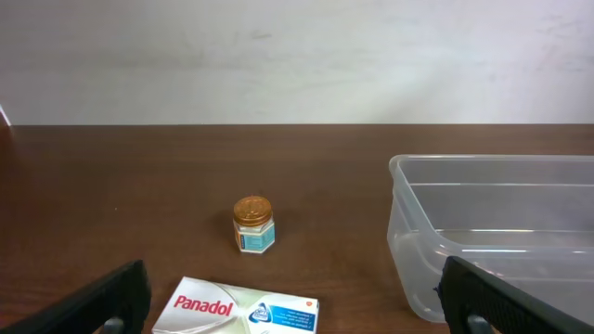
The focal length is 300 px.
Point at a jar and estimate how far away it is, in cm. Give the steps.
Pixel: (252, 209)
Edge pixels: (254, 196), (254, 252)
Size in the image = 252 - 196 = 56 px
Real size ≈ 6.0 cm
Depth = focal length · real size / size in the image = 300 · 6.0 / 56 = 32.1 cm
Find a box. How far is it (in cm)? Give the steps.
Pixel: (211, 307)
Edge pixels: (166, 305), (317, 305)
Size in the image = 317 - 166 = 151 px
Real size ≈ 12.2 cm
Depth = focal length · real size / size in the image = 300 · 12.2 / 151 = 24.2 cm
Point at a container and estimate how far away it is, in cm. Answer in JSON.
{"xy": [496, 210], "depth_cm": 35.4}
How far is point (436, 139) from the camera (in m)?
0.573
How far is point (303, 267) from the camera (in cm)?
30.9
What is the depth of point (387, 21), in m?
0.539
